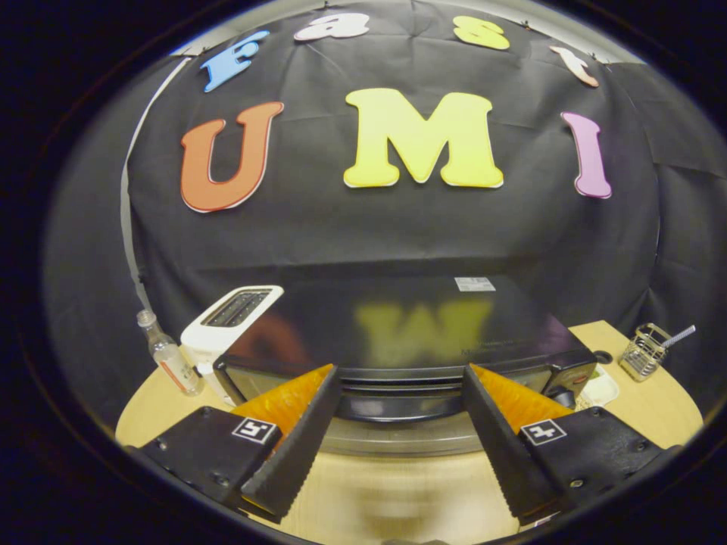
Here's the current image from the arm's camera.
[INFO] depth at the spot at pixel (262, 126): 43.9 centimeters
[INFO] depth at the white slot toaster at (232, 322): 31.0 centimeters
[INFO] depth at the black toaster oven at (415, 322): 22.2 centimeters
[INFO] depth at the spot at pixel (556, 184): 41.2 centimeters
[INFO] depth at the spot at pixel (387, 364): 16.4 centimeters
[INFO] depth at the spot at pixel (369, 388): 14.9 centimeters
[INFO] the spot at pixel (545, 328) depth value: 17.5 centimeters
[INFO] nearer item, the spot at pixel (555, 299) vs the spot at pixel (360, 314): the spot at pixel (360, 314)
